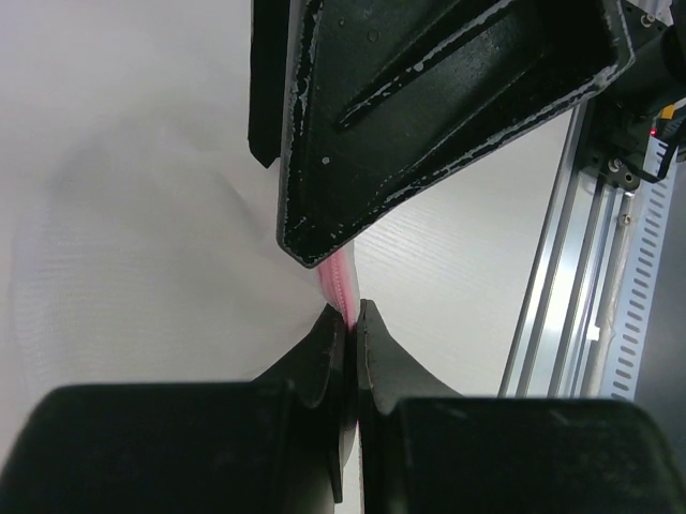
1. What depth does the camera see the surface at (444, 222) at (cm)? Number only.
34.8
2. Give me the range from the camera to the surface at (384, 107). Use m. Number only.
0.085
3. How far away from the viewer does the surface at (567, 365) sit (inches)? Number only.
14.2
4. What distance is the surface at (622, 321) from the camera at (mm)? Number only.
381
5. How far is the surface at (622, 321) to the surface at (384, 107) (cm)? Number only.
39.4
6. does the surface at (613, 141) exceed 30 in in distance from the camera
no
